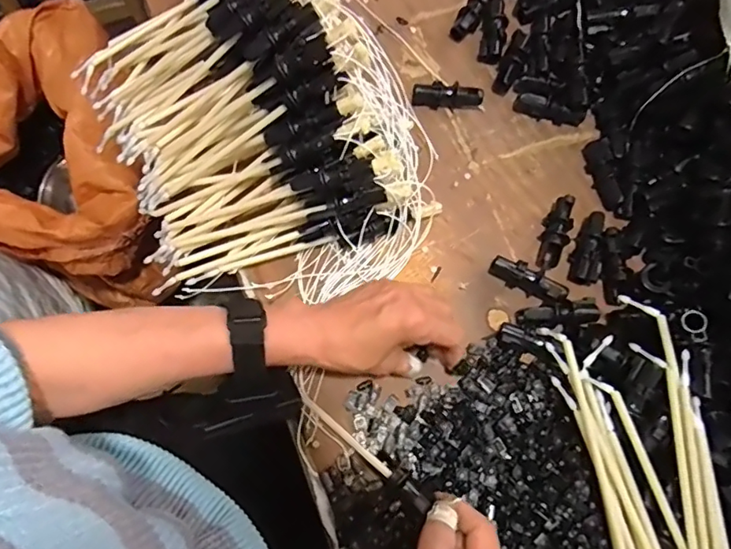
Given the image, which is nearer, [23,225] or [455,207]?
[455,207]

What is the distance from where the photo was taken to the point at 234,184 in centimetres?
44.7

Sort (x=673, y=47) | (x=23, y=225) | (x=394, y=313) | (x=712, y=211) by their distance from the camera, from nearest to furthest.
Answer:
(x=394, y=313) → (x=712, y=211) → (x=673, y=47) → (x=23, y=225)

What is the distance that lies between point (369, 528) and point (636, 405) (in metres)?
0.220

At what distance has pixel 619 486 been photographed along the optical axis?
1.266 feet

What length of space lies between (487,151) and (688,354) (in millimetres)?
244

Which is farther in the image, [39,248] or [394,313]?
[39,248]

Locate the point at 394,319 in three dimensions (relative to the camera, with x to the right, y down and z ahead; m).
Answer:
(0.021, 0.032, 0.368)

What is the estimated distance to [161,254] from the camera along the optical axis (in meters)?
0.448

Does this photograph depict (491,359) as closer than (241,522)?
No

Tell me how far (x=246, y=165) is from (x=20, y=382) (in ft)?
0.790

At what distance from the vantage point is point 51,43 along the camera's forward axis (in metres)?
0.713

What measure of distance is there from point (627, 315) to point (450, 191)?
0.188 meters

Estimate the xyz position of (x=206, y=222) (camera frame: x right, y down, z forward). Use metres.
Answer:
(-0.136, -0.045, 0.443)

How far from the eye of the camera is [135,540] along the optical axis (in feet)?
0.752

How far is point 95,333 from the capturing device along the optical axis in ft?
1.042

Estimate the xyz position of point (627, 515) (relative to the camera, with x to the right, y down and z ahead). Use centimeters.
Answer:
(19.2, 17.7, 38.2)

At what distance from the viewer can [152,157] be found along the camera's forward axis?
460 mm

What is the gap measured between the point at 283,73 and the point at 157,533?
1.024ft

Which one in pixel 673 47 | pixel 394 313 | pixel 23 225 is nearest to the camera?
pixel 394 313

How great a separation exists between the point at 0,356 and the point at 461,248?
13.74 inches

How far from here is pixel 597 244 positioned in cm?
46.4

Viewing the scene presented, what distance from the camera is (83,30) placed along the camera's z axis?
724 mm
